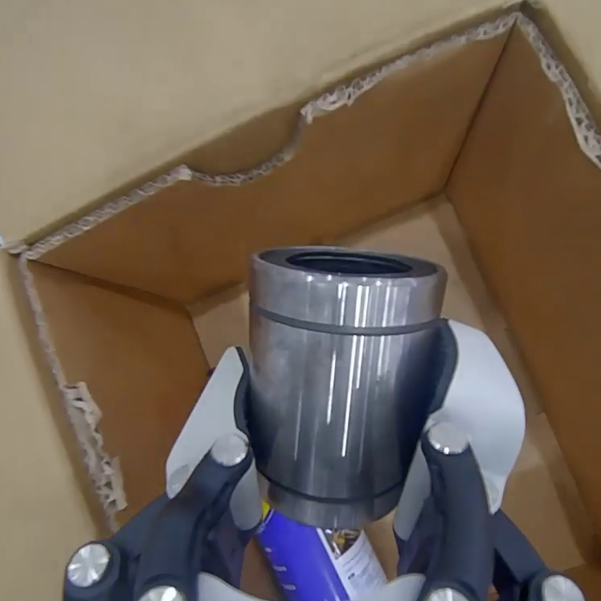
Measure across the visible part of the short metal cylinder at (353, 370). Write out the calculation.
True size ≈ 7.7 cm
Edges: (353, 251), (353, 528)
Size in pixels = 528 − 251 = 277 px
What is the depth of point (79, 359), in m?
0.164
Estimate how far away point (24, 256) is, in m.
0.159
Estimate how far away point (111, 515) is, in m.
0.149
